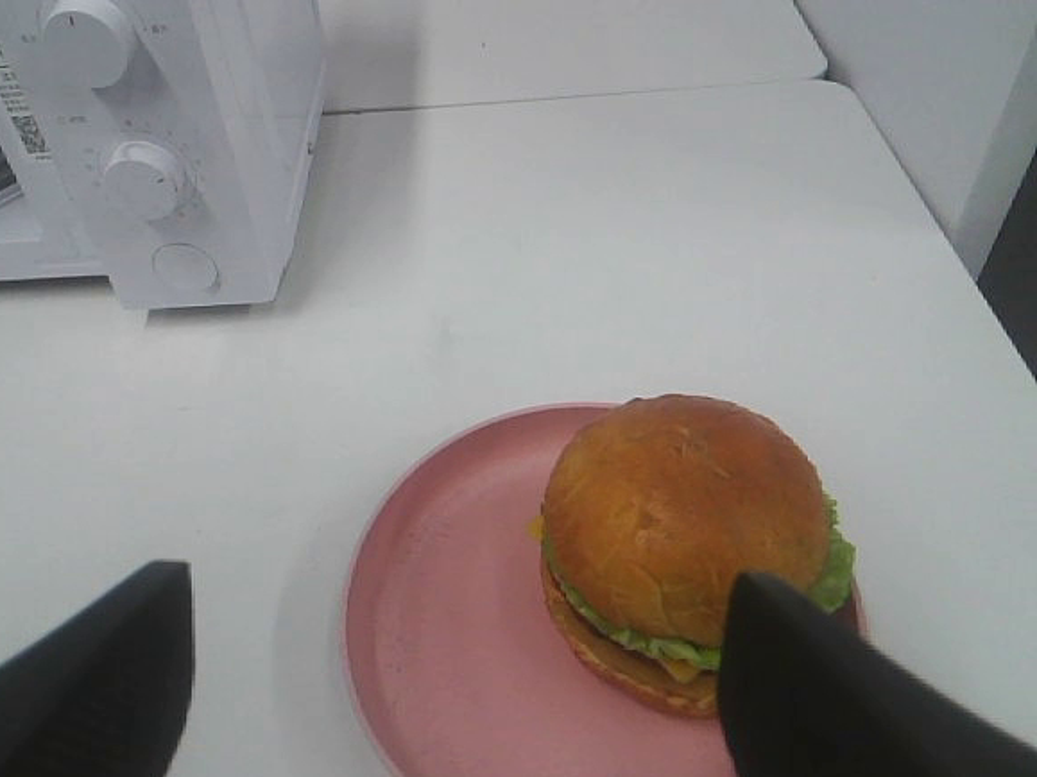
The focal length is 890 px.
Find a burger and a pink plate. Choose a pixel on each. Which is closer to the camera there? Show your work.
Burger: pixel (686, 545), depth ≈ 30.5 cm
Pink plate: pixel (445, 681), depth ≈ 36.8 cm
Depths: 30.5 < 36.8
Closer to the camera: burger
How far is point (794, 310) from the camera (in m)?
0.516
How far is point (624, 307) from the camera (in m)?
0.529
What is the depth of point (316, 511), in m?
0.441
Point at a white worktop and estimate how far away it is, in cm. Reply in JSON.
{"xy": [606, 233], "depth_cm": 57.9}
